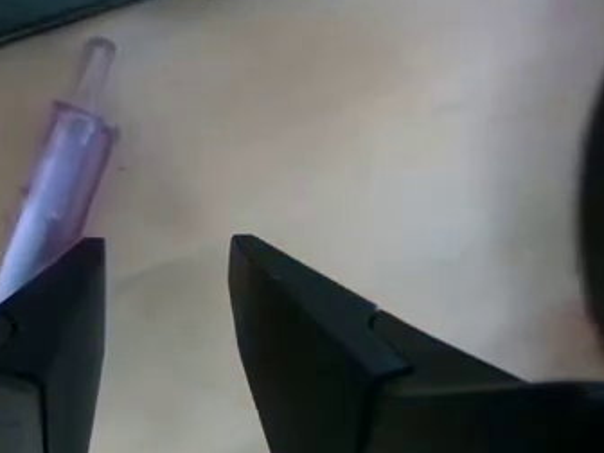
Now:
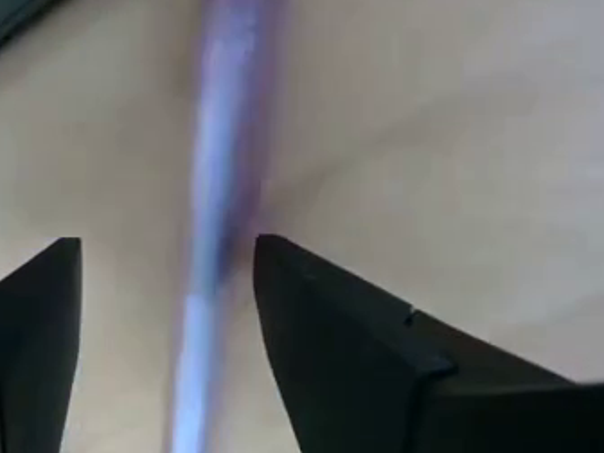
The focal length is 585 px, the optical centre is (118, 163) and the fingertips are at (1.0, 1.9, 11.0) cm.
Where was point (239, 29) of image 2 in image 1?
[72, 153]
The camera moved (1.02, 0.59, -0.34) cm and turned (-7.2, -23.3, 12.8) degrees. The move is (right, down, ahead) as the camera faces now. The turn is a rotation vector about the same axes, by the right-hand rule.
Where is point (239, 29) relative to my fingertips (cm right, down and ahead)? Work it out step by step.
In image 1: (72, 153)
Lens distortion: small
With the camera's turn undone = (72, 153) rotated by (7.2, 23.3, -12.8) degrees = (306, 59)
Shift in x = 306 - 239 = 67 px
Pixels from centre = 306 - 118 = 188 px
Depth = (focal length * move right - pixels from centre * move ahead) / shift = (585 * 1.02 - 188 * (-0.34)) / 67 = (596.7 - (-63.92)) / 67 = 660.62 / 67 = 9.9 cm
Right of the camera = (x - centre x) * depth / focal length = (239 - 118) * 9.9 / 585 = 2.0 cm
Down from the camera = (y - centre y) * depth / focal length = (29 - 163) * 9.9 / 585 = -2.3 cm
Offset = (right, down, depth) - fingertips = (2.0, -2.3, 9.9) - (1.0, 1.9, 11.0) = (1.0, -4.2, -1.1) cm
Between the fingers? no
